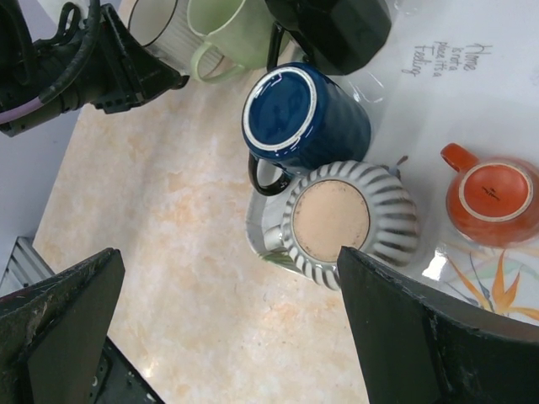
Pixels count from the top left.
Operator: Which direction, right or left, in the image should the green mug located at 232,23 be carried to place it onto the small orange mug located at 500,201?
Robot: Right.
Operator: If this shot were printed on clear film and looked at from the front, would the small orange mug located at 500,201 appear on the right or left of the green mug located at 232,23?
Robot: Right.
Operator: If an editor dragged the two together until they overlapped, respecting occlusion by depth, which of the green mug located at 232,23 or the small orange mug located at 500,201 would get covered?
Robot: The green mug.
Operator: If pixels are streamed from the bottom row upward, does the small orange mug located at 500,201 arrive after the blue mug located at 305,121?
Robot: No.
